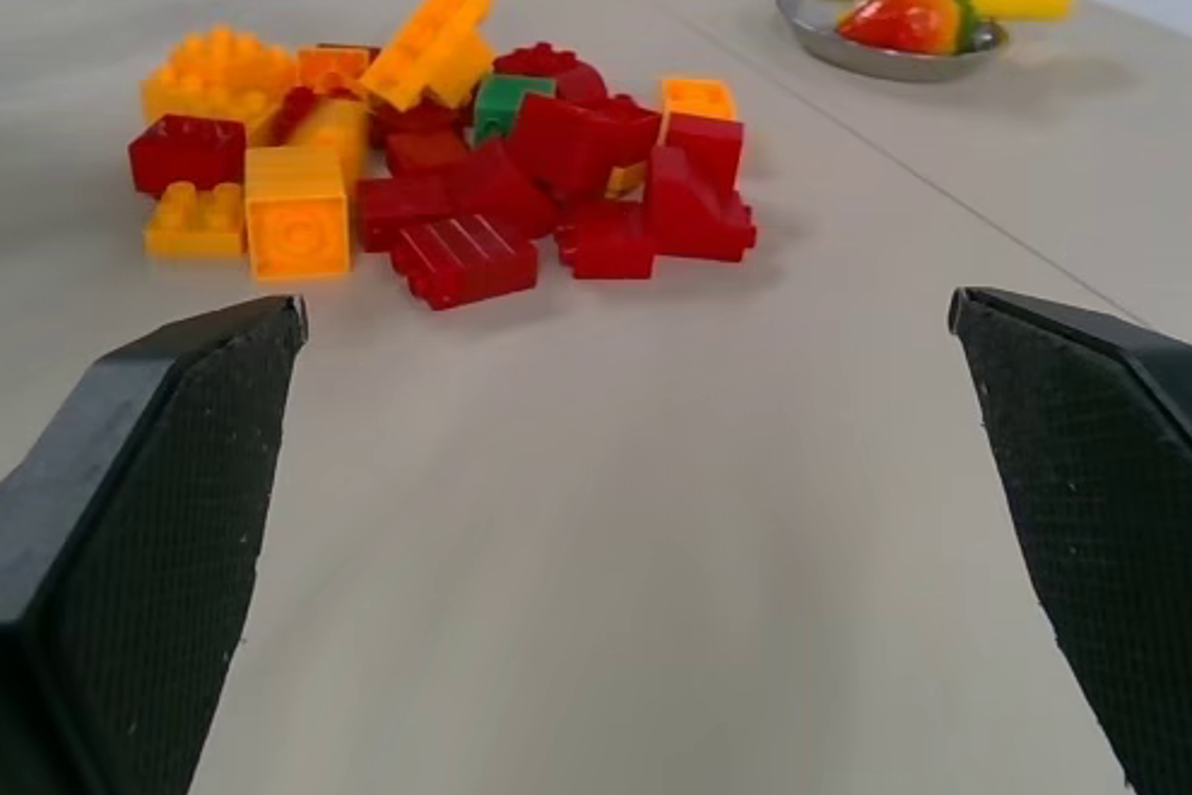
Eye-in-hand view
object width the orange brick seen at <297, 193> - 3.2 centimeters.
closer one (the green block seen at <499, 92>, the orange brick seen at <297, 193>) - The orange brick.
the orange brick seen at <297, 193> measured length - 4.6 centimeters.
the orange brick seen at <297, 193> to the green block seen at <499, 92> dist - 11.6 centimeters.
